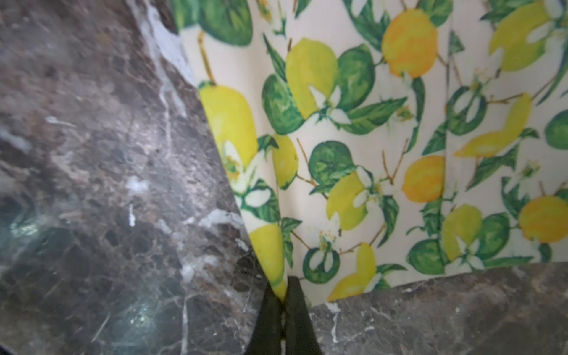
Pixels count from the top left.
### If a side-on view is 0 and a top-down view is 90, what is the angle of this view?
about 76°

